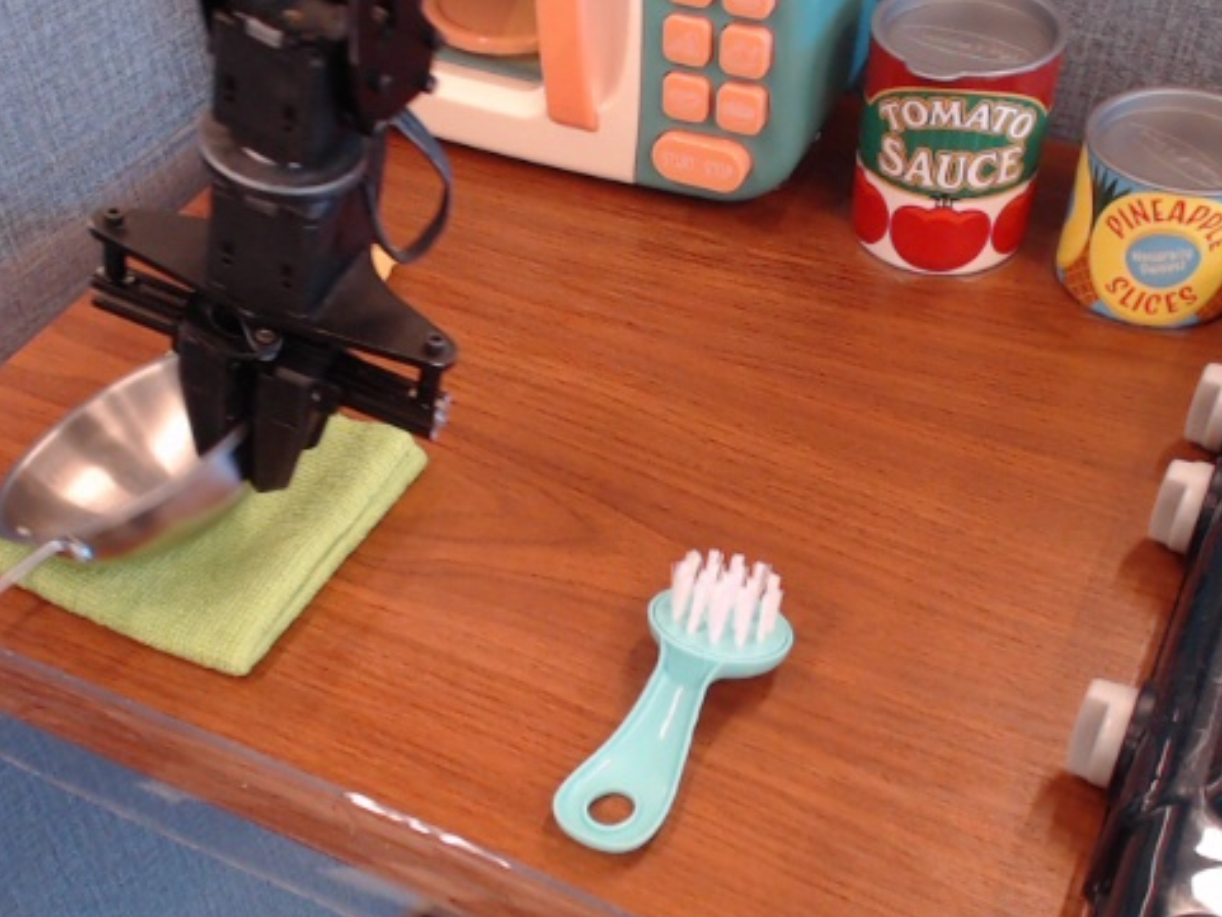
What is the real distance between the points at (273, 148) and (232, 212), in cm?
2.5
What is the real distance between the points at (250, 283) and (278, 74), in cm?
6.3
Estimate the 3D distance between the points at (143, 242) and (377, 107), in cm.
8.5
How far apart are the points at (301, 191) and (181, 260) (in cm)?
5.7
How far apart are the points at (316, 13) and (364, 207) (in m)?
0.066
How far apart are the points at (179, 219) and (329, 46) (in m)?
0.092
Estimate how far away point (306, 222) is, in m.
0.376
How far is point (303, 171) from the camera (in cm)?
36.5
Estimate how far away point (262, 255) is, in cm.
38.8
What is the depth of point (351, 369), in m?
0.418
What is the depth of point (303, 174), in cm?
36.6
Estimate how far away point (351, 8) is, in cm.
33.1
